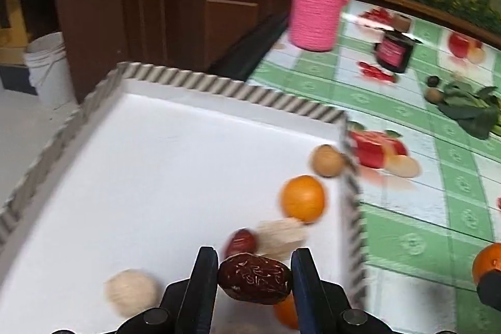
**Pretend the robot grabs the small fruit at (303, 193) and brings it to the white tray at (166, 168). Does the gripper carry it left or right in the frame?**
left

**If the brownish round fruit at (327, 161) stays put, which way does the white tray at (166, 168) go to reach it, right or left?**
right

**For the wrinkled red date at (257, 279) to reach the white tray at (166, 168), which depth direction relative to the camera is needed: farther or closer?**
farther

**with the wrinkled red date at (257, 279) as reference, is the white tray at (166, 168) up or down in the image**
up

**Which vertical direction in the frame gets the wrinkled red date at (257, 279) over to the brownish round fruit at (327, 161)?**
up

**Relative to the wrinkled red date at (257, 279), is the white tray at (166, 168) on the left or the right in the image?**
left

